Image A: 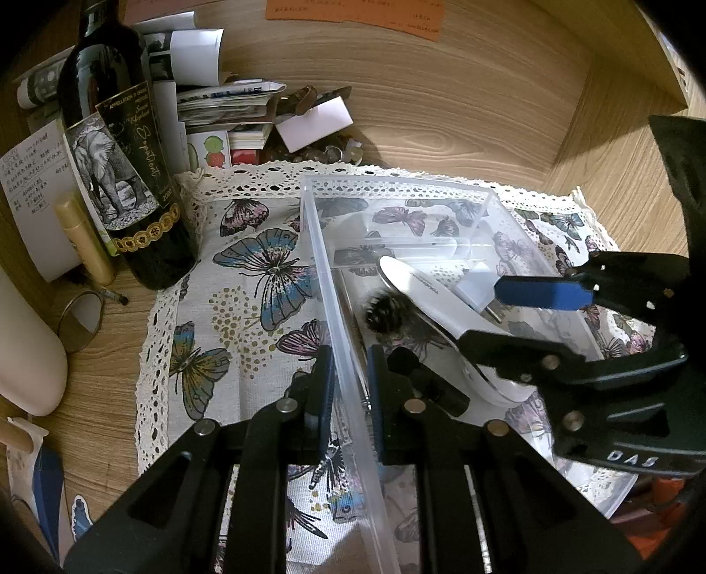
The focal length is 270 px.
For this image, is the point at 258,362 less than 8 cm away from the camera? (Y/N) N
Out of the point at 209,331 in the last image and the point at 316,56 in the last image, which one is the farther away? Farther: the point at 316,56 in the last image
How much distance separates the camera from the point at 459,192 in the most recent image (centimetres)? It's about 19.5 cm away.
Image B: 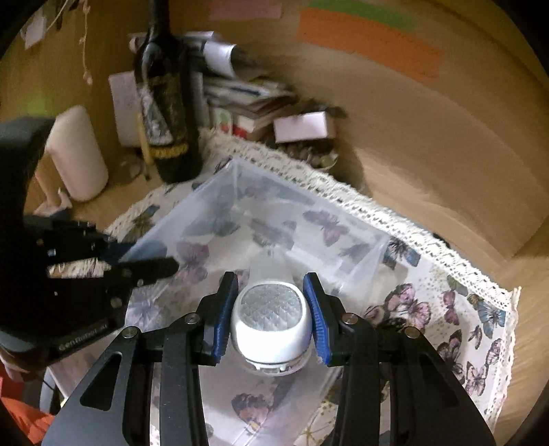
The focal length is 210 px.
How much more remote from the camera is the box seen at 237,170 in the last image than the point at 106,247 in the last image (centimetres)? Roughly 7.8 cm.
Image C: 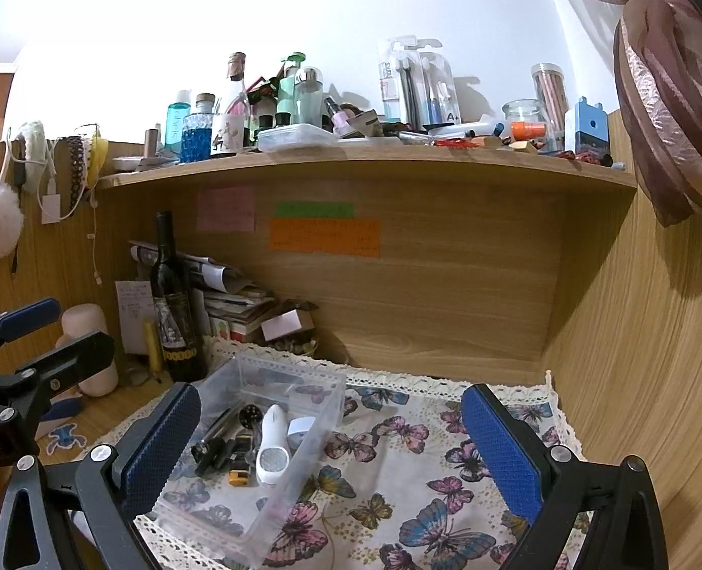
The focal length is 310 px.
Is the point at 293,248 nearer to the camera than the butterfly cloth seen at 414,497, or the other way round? The nearer one is the butterfly cloth seen at 414,497.
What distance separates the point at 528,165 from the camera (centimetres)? About 24.7 cm from the camera.
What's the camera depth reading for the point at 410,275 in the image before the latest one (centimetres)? 22.3 cm from the camera.
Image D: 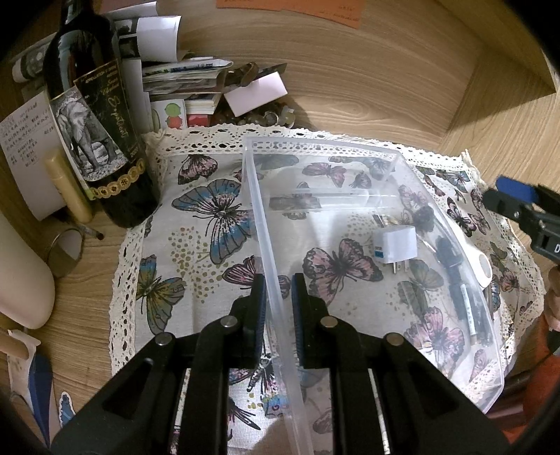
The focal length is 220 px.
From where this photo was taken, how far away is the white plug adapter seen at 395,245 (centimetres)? That's 17.1 cm.
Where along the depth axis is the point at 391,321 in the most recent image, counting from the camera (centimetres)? 16.1 cm or so.
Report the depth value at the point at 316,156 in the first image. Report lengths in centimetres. 24.9 cm from the camera.
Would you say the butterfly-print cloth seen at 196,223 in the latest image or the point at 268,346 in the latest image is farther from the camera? It's the butterfly-print cloth seen at 196,223 in the latest image.
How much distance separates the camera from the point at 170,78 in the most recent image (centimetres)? Estimated at 14.6 cm.
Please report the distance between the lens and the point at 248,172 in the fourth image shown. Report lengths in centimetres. It's about 13.6 cm away.
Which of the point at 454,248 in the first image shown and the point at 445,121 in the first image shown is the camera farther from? The point at 445,121 in the first image shown is more distant.
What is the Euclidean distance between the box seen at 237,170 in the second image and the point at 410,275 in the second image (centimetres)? roughly 24.3 cm
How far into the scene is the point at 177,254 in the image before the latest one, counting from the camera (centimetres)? Its depth is about 47.3 cm.
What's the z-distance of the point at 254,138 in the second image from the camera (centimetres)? Its depth is about 27.1 cm.
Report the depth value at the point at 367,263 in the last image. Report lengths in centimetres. 19.5 cm from the camera.
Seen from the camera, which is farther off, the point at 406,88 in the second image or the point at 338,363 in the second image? The point at 406,88 in the second image is more distant.
